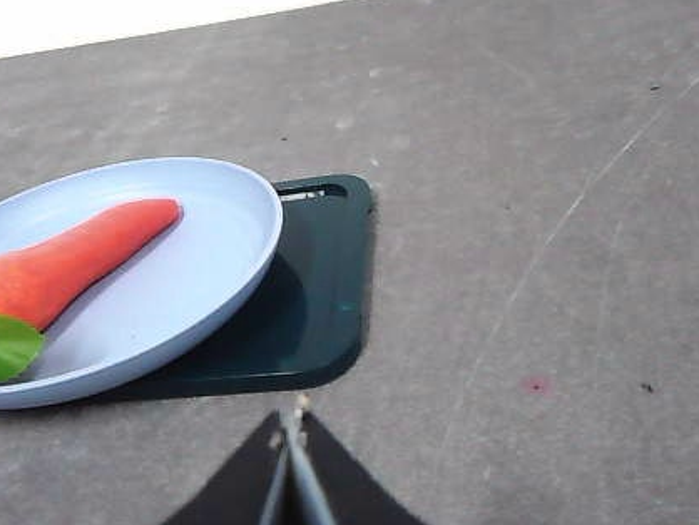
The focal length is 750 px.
Taking 0.3 metres as the threshold, is pixel (310,79) beyond it from the camera?
1) No
2) Yes
2)
What's the camera depth reading for pixel (275,457)?
1) 0.107 metres
2) 0.200 metres
1)
Determine the distance from pixel (263,453) to pixel (579,81).
1) 0.442 metres
2) 0.875 metres
1)
Say which is nearer to the lens: pixel (263,453) or pixel (607,122).
1) pixel (263,453)
2) pixel (607,122)
1)
i need the depth for pixel (579,81)
1) 0.084 metres
2) 0.496 metres
3) 0.152 metres
4) 0.275 metres
2)
